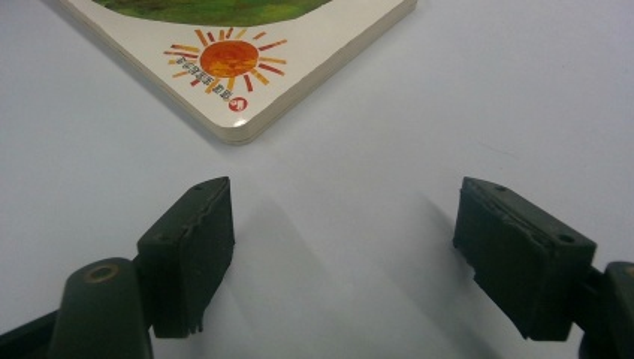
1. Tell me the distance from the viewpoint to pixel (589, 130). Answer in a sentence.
Looking through the camera, pixel (589, 130) is about 12.7 centimeters away.
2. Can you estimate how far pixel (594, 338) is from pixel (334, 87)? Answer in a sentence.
Pixel (334, 87) and pixel (594, 338) are 11.2 centimeters apart.
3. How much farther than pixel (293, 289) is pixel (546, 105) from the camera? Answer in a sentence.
Pixel (546, 105) is more remote from the camera than pixel (293, 289) by 3.7 centimeters.
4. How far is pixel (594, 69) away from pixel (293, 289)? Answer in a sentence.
The 3D distance between pixel (594, 69) and pixel (293, 289) comes to 16.1 centimeters.
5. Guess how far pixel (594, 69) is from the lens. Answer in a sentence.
The camera is separated from pixel (594, 69) by 14.4 centimeters.
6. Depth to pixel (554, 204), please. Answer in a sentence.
The estimated depth of pixel (554, 204) from the camera is 11.1 centimeters.
